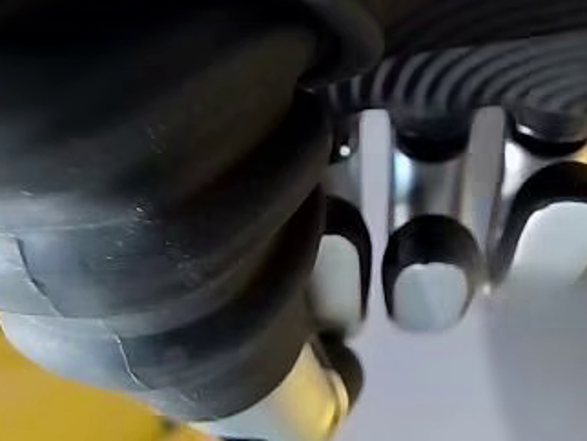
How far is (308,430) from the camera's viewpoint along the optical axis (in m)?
0.103

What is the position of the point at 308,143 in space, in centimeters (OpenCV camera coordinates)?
(0.2, -0.9, 6.7)

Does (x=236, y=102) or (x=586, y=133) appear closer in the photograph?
(x=236, y=102)

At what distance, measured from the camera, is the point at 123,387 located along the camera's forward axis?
69 mm

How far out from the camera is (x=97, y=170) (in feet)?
0.158

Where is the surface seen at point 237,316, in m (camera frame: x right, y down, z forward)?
(-0.007, 0.012, 0.068)

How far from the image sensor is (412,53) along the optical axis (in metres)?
0.081

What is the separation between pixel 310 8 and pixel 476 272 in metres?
0.078

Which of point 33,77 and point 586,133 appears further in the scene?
point 586,133

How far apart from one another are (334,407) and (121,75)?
85mm

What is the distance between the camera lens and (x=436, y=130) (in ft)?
0.360

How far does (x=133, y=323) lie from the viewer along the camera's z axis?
6.2 cm

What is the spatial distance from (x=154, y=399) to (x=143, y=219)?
31mm

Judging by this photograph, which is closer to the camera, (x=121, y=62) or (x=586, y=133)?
(x=121, y=62)

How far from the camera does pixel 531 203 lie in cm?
10.5

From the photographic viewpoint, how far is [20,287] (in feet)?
0.188

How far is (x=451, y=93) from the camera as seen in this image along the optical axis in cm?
8.8

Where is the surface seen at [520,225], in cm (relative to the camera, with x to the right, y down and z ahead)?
(4.5, 0.1, 10.8)
